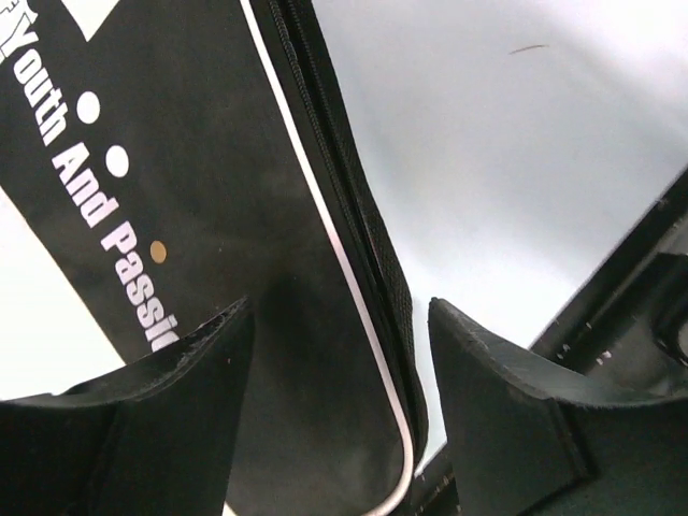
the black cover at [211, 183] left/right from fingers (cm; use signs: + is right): -4.9
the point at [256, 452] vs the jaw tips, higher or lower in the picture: lower
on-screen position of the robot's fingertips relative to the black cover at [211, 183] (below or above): below
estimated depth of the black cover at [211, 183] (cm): 15.7
